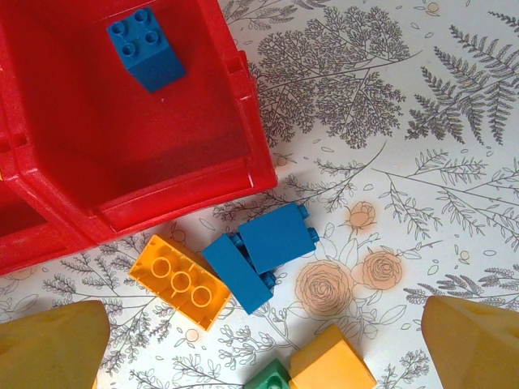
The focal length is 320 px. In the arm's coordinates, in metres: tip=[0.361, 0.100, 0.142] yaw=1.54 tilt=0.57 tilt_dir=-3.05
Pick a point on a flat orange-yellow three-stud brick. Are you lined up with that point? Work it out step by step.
Flat orange-yellow three-stud brick: at (178, 279)
Spot straight below the gripper: (278, 269)
Error right in the picture ≈ -0.065 m
Error up in the picture ≈ -0.005 m
Picture right, in the arm's axes = (cos(yaw), sin(yaw)) = (cos(1.54), sin(1.54)) = (0.031, 1.000)
Picture up, in the arm's axes = (-sin(yaw), cos(yaw)) = (-1.000, 0.031)
Move = error right * picture right + error up * picture up = -0.065 * (0.031, 1.000) + (-0.005) * (-1.000, 0.031) = (0.003, -0.065) m
Goal = tip + move = (0.361, 0.100) + (0.003, -0.065) = (0.364, 0.035) m
Distance to move = sqrt(0.003^2 + (-0.065)^2) = 0.065 m
Lined up (within 0.02 m)? 0.065 >= 0.02, so no
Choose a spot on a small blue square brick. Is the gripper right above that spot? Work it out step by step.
Small blue square brick: at (144, 49)
Spot straight below the gripper: (278, 269)
Error right in the picture ≈ -0.079 m
Error up in the picture ≈ 0.140 m
Picture right, in the arm's axes = (cos(yaw), sin(yaw)) = (cos(1.54), sin(1.54)) = (0.031, 1.000)
Picture up, in the arm's axes = (-sin(yaw), cos(yaw)) = (-1.000, 0.031)
Move = error right * picture right + error up * picture up = -0.079 * (0.031, 1.000) + 0.140 * (-1.000, 0.031) = (-0.142, -0.075) m
Goal = tip + move = (0.361, 0.100) + (-0.142, -0.075) = (0.219, 0.025) m
Distance to move = sqrt((-0.142)^2 + (-0.075)^2) = 0.161 m
Lined up (within 0.02 m)? 0.161 >= 0.02, so no
